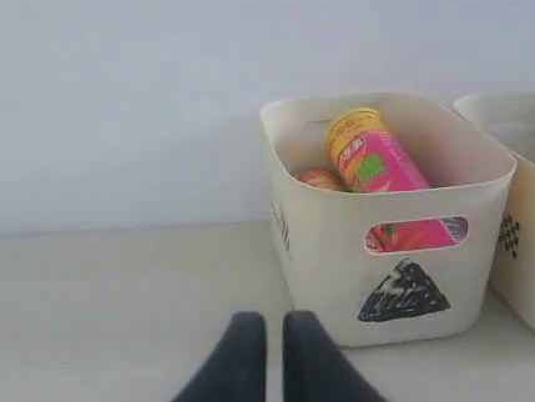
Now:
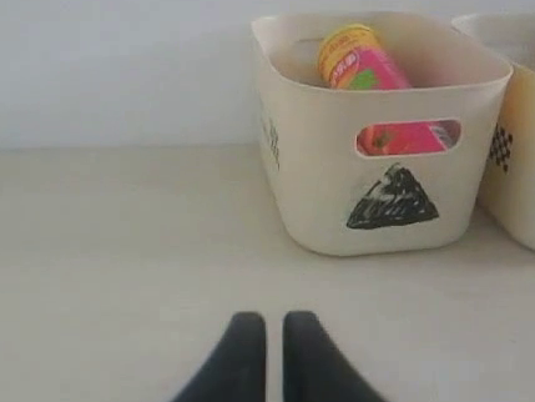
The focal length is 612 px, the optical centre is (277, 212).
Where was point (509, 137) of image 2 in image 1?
[516, 225]
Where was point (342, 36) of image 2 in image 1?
[348, 120]
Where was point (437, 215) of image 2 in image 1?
[448, 306]
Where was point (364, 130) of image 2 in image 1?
[373, 229]
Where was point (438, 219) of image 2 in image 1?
[449, 309]
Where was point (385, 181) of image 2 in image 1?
[395, 276]
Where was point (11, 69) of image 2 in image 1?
[28, 158]
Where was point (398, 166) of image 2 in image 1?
[407, 261]
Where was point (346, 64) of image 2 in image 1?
[353, 148]
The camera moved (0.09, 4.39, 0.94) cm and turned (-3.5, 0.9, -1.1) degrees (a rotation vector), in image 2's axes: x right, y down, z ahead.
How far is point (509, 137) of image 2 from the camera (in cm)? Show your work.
Same point in image 1: (516, 225)
Lens distortion: small
Without the rotation = (516, 225) rotated by (3.5, -0.9, 1.1) degrees = (505, 192)
Parallax in y = 192 - 137 = 55 px
Pixels from centre = 192 - 212 = -20 px
Depth = (focal length * move down - pixels from centre * move ahead) / parallax = (612 * 4.39 - (-20) * 0.94) / 55 = (2686.68 - (-18.8)) / 55 = 2705.48 / 55 = 49.2 cm
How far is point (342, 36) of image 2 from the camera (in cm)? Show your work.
Same point in image 1: (348, 120)
Lens distortion: small
Without the rotation = (348, 120) rotated by (3.5, -0.9, 1.1) degrees = (341, 83)
Parallax in y = 83 - 36 = 47 px
Pixels from centre = 83 - 212 = -129 px
Depth = (focal length * move down - pixels from centre * move ahead) / parallax = (612 * 4.39 - (-129) * 0.94) / 47 = (2686.68 - (-121.26)) / 47 = 2807.94 / 47 = 59.7 cm
